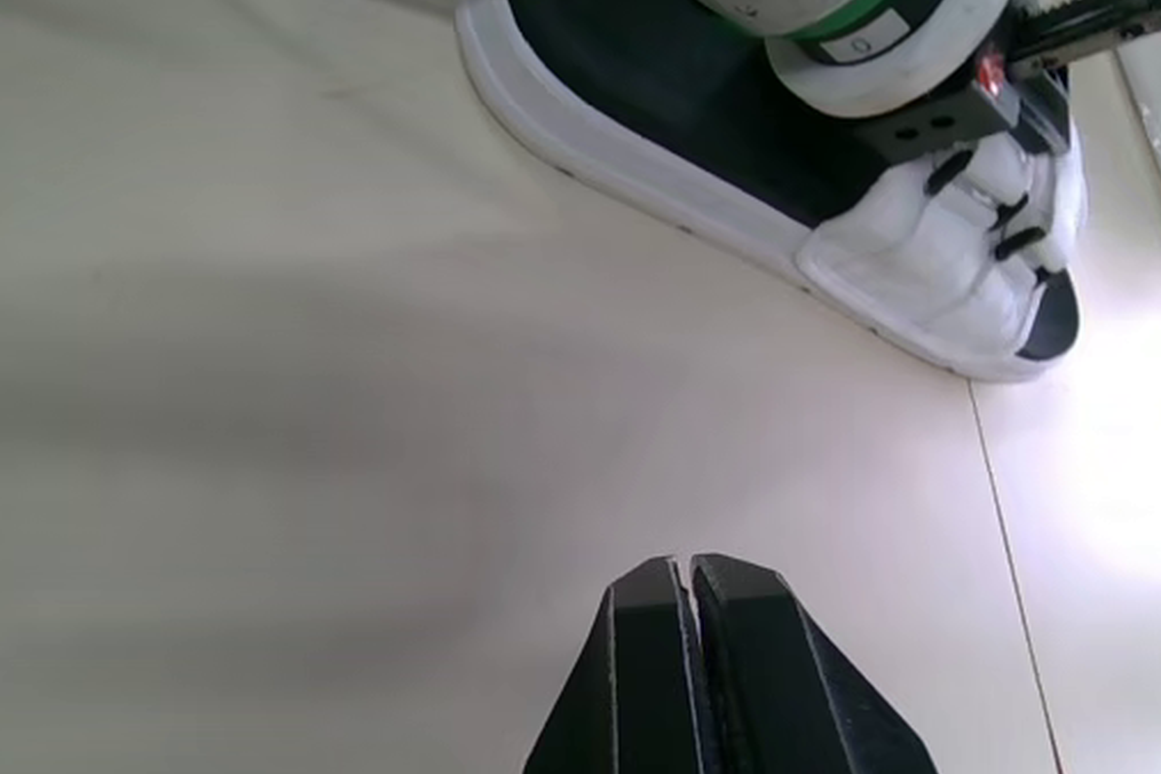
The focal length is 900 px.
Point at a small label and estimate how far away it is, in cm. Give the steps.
Pixel: (882, 33)
Edges: (831, 58), (905, 22)
Span in pixels = √((905 − 831)² + (58 − 22)²) = 82 px
Actual span ≈ 1.9 cm
Depth = focal length × actual span / span in pixels = 900 × 1.9 / 82 = 20.9 cm
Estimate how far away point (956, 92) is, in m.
0.218
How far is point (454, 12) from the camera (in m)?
0.208
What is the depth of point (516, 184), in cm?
20.8
